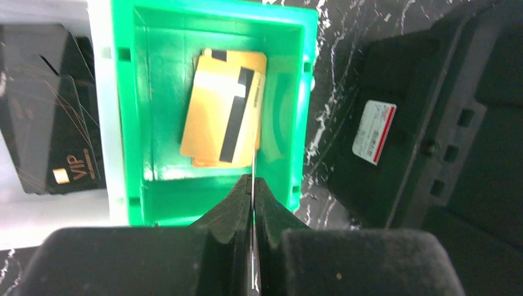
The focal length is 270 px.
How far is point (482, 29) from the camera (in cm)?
16.0
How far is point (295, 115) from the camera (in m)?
0.185
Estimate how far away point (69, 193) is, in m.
0.222
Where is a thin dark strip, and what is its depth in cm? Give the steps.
Location: (245, 72)
Opposite edges: (225, 161), (247, 69)
Span in pixels = √((247 − 225)² + (161 − 69)²) = 95 px
Physical span ≈ 8.5 cm
Depth = focal length × physical span / span in pixels = 270 × 8.5 / 95 = 24.2 cm
